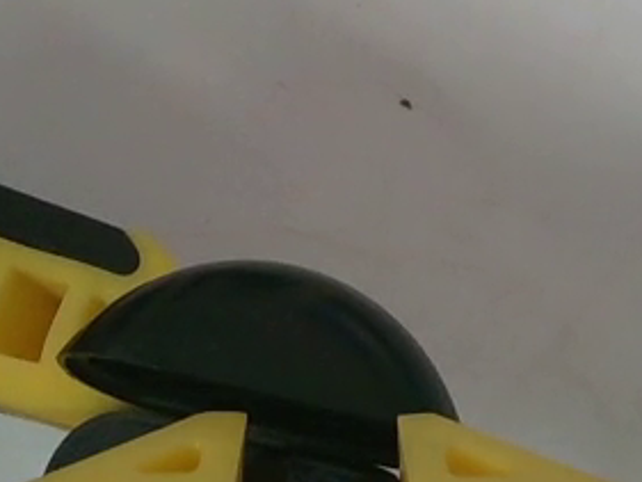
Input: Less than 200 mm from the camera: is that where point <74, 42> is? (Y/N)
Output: N.
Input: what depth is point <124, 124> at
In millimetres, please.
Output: 276
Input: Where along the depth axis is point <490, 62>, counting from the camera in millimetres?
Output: 246
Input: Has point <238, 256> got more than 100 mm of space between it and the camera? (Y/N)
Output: Y.
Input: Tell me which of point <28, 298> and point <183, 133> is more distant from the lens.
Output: point <183, 133>
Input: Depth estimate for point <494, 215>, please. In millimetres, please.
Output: 231
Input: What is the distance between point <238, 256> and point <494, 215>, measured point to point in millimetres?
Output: 70
